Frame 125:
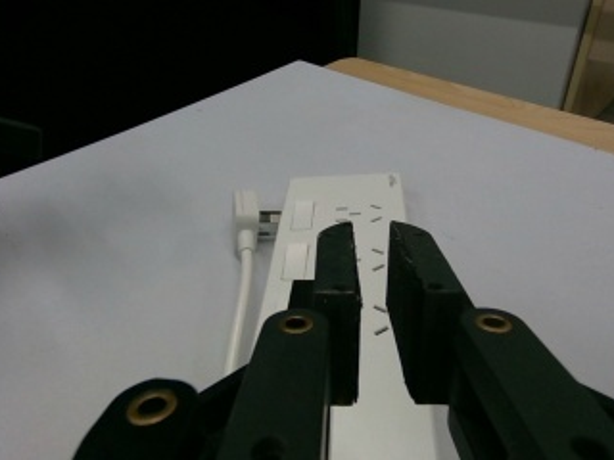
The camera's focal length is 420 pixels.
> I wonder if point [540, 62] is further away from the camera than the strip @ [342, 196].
Yes
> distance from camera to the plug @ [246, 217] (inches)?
~11.2 inches
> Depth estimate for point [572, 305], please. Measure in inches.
~9.1 inches
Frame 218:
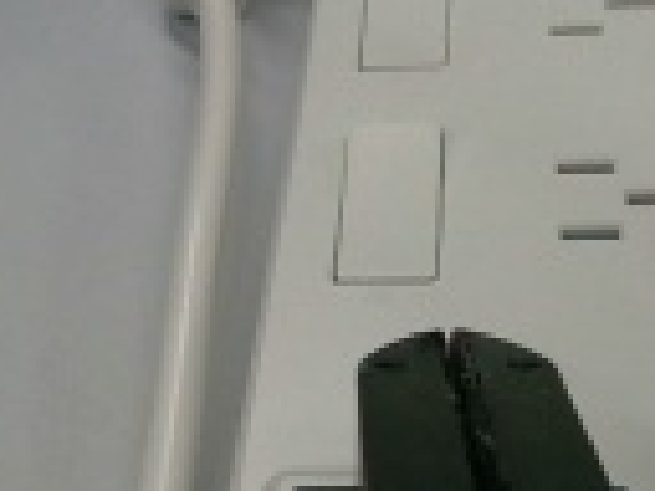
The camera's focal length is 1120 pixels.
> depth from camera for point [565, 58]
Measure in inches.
~6.7 inches
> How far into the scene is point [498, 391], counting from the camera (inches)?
~3.6 inches
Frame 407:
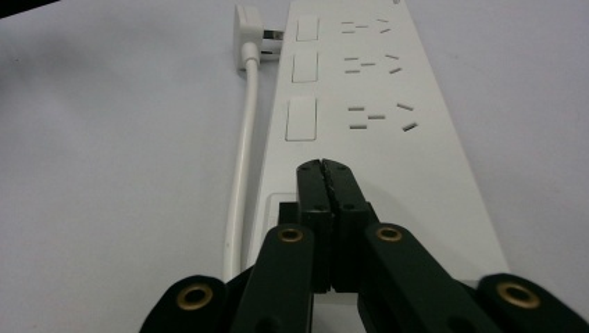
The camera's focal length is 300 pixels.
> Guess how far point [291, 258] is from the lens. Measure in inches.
~2.5 inches
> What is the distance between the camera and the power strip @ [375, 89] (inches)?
~6.1 inches
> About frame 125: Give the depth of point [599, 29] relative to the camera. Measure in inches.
~45.0 inches
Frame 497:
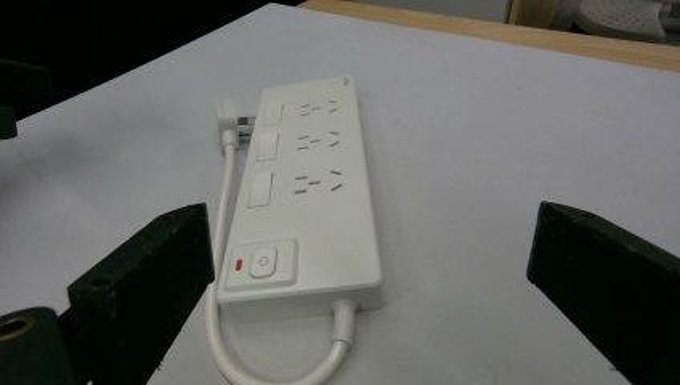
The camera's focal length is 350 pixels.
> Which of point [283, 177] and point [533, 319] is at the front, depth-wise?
Point [533, 319]
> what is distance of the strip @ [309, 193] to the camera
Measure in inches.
~8.6 inches
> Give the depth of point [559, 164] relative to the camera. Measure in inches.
~9.4 inches
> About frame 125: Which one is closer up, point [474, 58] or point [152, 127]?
Point [152, 127]
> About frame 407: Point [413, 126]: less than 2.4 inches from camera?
No
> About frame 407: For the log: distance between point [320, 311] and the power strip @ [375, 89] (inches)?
~4.3 inches
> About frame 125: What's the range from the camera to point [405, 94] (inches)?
~18.7 inches
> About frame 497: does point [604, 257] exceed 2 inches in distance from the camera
Yes
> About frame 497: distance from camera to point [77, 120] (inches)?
~15.2 inches
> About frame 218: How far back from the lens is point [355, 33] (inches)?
~7.1 inches
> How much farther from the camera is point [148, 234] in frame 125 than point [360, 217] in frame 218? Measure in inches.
7.3 inches
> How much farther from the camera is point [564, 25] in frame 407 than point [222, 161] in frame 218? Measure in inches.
1.9 inches
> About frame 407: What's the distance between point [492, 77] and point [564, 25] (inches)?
~3.6 inches
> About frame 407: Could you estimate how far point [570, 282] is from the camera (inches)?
~4.4 inches
